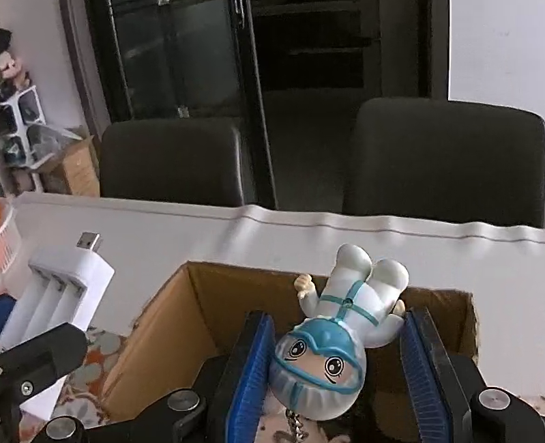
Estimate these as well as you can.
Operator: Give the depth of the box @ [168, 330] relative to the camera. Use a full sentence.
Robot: Looking through the camera, the box @ [168, 330] is about 0.33 m away.
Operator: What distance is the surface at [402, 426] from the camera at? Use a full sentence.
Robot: From the lens, the surface at [402, 426] is about 0.33 m away.
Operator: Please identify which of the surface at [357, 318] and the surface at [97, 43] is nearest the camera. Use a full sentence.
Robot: Out of the surface at [357, 318] and the surface at [97, 43], closest to the camera is the surface at [357, 318].
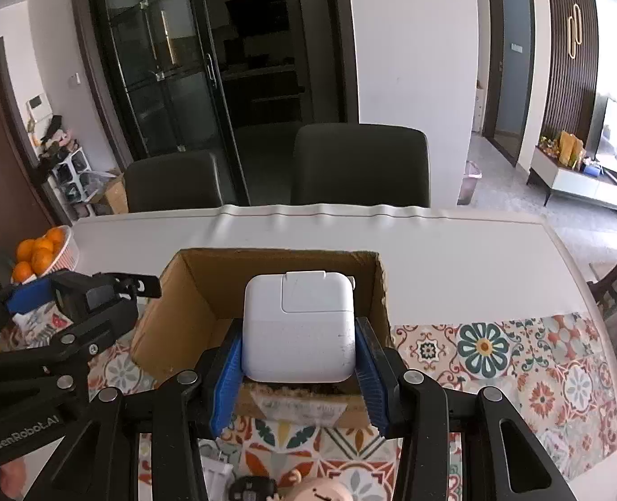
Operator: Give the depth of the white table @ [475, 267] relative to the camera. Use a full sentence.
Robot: Looking through the camera, the white table @ [475, 267] is about 0.44 m away.
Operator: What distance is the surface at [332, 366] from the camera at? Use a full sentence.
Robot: From the lens, the surface at [332, 366] is about 0.09 m away.
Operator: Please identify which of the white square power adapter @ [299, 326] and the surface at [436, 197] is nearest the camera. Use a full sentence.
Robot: Out of the white square power adapter @ [299, 326] and the surface at [436, 197], closest to the camera is the white square power adapter @ [299, 326].
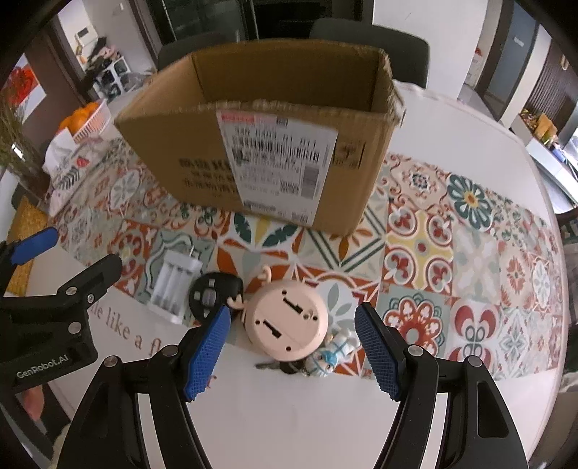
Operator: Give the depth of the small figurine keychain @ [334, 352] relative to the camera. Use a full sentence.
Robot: Looking through the camera, the small figurine keychain @ [334, 352] is about 0.17 m away.
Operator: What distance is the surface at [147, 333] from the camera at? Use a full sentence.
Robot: From the lens, the surface at [147, 333] is about 0.21 m away.
